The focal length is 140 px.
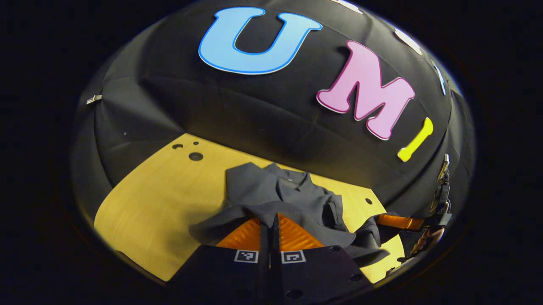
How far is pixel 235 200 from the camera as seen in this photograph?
31.3 centimetres

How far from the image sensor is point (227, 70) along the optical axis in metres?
0.29

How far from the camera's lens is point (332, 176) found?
0.58m

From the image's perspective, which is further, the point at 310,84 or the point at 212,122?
the point at 212,122

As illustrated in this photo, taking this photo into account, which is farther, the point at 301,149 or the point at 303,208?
the point at 301,149

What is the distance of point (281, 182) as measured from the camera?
0.42 m

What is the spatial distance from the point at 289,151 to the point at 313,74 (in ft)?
1.01

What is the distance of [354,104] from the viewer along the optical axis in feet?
1.08

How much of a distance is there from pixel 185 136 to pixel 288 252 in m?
0.61

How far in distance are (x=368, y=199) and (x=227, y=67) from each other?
894 mm

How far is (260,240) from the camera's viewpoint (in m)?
0.09

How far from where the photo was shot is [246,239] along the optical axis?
0.09 m

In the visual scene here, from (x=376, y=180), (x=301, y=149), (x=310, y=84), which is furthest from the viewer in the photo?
(x=376, y=180)

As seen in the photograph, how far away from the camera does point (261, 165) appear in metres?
0.52

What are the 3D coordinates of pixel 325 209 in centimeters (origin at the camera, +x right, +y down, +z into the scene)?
(16.2, 18.1, 35.8)

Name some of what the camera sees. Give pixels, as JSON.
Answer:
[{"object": "grey garment", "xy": [280, 199]}]

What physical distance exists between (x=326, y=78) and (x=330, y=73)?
0.073 ft

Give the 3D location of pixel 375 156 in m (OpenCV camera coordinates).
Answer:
(0.455, 0.001, 0.465)
